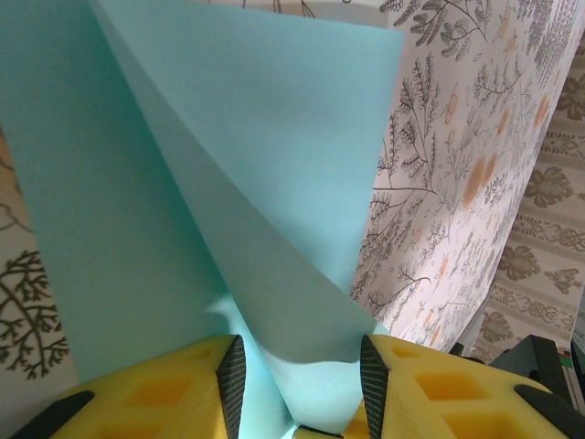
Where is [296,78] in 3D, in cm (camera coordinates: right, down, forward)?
(0.0, -3.3, 8.2)

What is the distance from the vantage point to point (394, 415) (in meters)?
0.06

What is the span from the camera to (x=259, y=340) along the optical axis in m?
0.10

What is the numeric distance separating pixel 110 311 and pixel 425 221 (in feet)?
0.56

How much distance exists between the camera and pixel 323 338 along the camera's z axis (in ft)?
0.32

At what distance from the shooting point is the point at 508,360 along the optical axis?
0.14 meters

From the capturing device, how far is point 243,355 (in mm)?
94

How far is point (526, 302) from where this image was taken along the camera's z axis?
24.73 inches

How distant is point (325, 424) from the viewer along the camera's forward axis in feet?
0.43

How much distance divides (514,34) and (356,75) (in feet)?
0.58

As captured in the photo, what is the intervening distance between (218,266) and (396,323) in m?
0.17

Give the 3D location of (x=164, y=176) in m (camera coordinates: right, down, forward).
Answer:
(-0.024, -0.008, 0.065)

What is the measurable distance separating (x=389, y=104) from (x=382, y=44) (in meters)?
0.02

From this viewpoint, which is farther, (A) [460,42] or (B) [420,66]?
(A) [460,42]

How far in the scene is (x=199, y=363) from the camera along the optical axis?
73 mm

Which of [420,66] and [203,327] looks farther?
[420,66]

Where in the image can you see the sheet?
(246,184)

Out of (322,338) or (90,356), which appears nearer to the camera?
(90,356)
